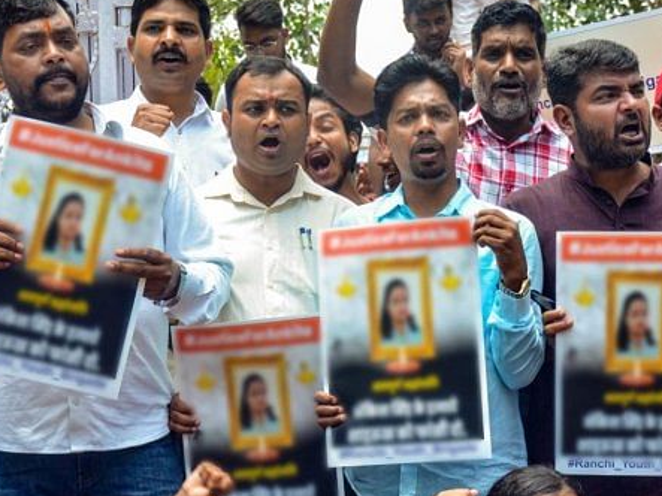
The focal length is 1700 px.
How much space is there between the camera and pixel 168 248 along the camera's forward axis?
5.29 meters

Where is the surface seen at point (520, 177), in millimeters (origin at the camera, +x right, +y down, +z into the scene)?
(714, -267, 6353)

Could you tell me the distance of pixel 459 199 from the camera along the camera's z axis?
5417 mm

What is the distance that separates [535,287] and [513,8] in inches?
64.4

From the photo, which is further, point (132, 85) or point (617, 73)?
point (132, 85)

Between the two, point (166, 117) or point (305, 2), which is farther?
point (305, 2)

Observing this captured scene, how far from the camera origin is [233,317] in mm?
5429

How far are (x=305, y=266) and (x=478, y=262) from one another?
60 centimetres

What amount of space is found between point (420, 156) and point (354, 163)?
2035 mm

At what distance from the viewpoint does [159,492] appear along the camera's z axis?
5204mm

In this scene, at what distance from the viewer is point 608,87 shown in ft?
18.1

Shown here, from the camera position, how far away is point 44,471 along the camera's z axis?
5145 mm

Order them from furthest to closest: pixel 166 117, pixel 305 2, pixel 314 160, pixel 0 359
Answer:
pixel 305 2, pixel 314 160, pixel 166 117, pixel 0 359

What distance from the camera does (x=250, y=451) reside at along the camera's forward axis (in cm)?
526

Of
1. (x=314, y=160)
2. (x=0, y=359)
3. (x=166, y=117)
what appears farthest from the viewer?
(x=314, y=160)

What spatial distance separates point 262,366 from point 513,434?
2.65ft

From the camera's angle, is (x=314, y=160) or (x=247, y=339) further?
(x=314, y=160)

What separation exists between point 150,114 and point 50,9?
0.76 m

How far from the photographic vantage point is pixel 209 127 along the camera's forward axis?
6.48m

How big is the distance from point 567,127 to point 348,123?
2.17 meters

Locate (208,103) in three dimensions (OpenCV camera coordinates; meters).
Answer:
(-0.51, -0.60, 7.04)

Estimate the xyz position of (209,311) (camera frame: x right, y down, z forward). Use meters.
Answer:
(-0.37, 0.19, 5.19)

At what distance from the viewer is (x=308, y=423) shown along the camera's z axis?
523 cm
